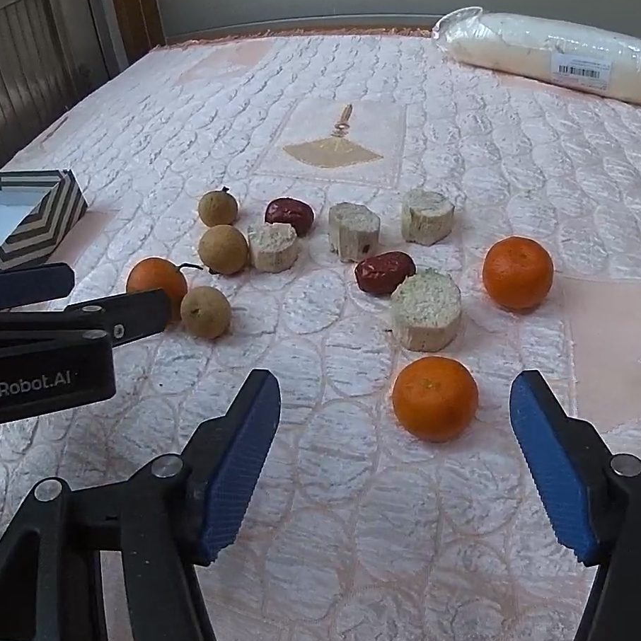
(1) If the image is given a quarter turn counterclockwise, would the tan round fruit at 225,252 end up above or below the small orange at 433,392?
Solution: Below
(2) From the camera's view, which side of the small orange at 433,392 should I push, right or left, to slide it toward the tan round fruit at 225,252?
Solution: Right
